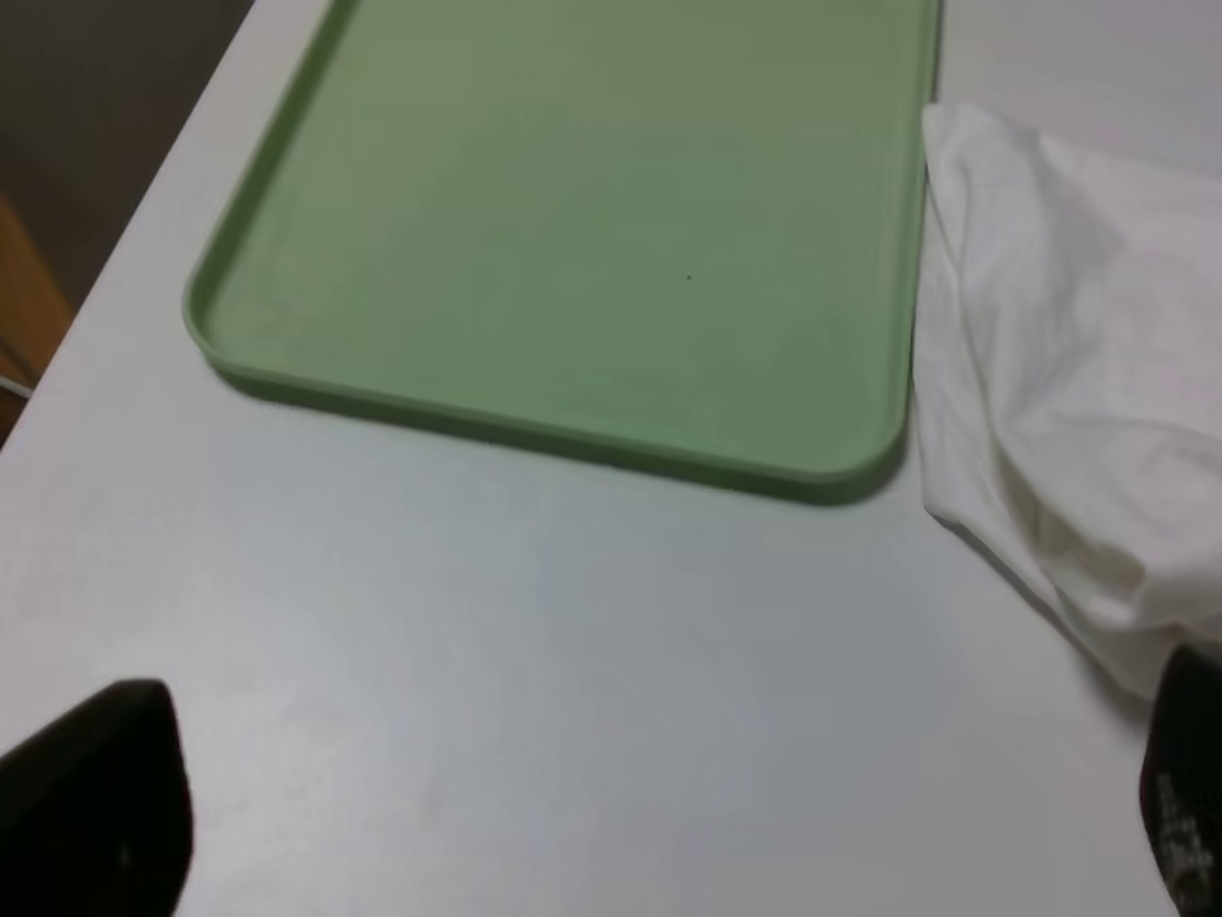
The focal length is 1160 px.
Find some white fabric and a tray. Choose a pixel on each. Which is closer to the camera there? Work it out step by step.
White fabric: at (1066, 348), depth ≈ 41.9 cm
Tray: at (604, 230), depth ≈ 46.5 cm
Comparison: 41.9 < 46.5
Answer: white fabric
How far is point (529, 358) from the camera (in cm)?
43.1
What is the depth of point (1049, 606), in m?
0.385
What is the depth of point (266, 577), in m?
0.382
